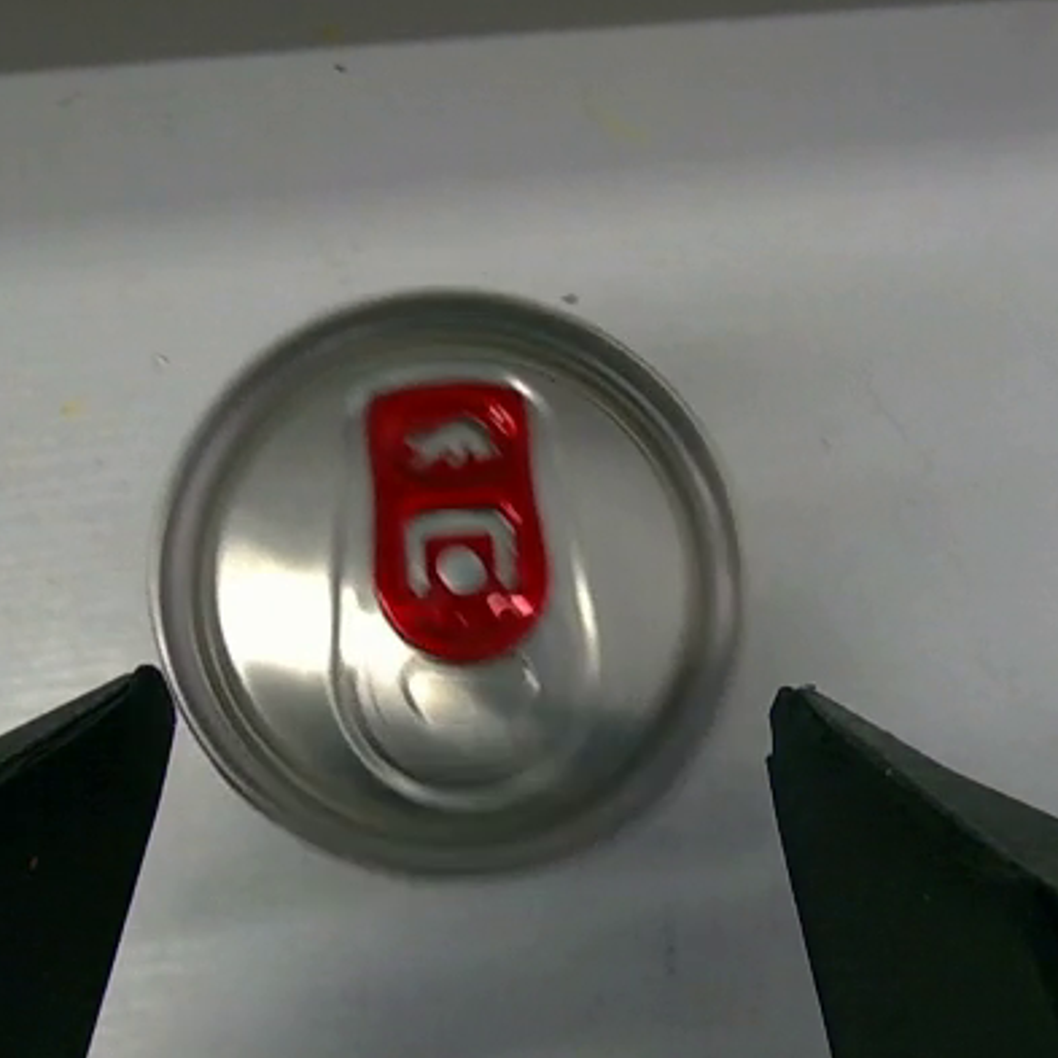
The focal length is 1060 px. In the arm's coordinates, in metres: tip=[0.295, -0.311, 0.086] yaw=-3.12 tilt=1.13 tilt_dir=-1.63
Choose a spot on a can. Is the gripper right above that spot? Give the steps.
Can: pixel (448, 558)
Where the gripper would land: (465, 705)
Offset right in the picture ≈ -0.010 m
Offset up in the picture ≈ 0.004 m
Picture right, in the arm's axes = (cos(yaw), sin(yaw)) = (cos(-3.12), sin(-3.12)) = (-1.000, -0.022)
Picture up, in the arm's axes = (-sin(yaw), cos(yaw)) = (0.022, -1.000)
Move = offset right * picture right + offset up * picture up = -0.010 * (-1.000, -0.022) + 0.004 * (0.022, -1.000) = (0.010, -0.004) m
Target = tip + move = (0.295, -0.311) + (0.010, -0.004) = (0.305, -0.315) m
Distance to move = sqrt(0.010^2 + (-0.004)^2) = 0.011 m
Lined up (within 0.02 m)? 0.011 < 0.02, so yes
